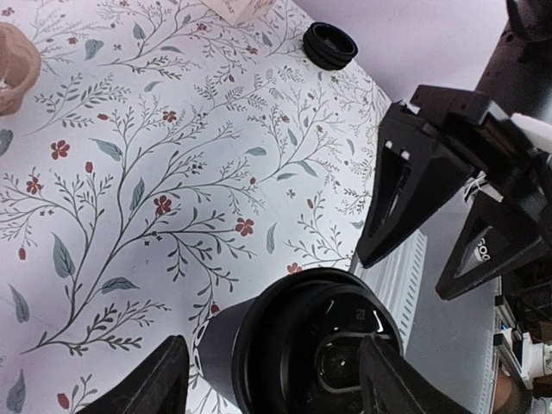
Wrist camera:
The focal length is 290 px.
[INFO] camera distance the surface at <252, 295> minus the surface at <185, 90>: -3.8 cm.
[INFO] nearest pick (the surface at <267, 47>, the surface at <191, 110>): The surface at <191, 110>.
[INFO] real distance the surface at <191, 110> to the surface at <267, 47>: 19.2 cm.
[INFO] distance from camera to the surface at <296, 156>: 32.8 cm.
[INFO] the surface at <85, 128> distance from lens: 20.1 cm.
